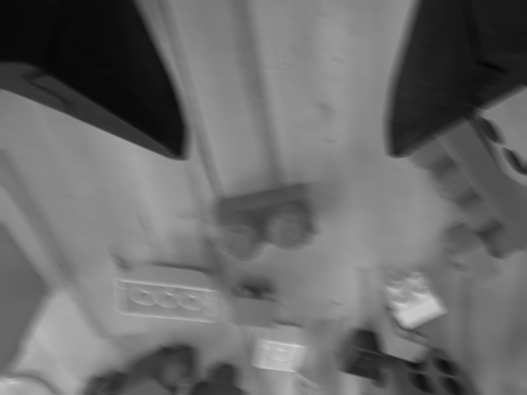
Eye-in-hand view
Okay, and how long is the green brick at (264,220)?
The length of the green brick at (264,220) is about 2.4 in.

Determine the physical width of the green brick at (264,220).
The real-world width of the green brick at (264,220) is close to 1.4 in.

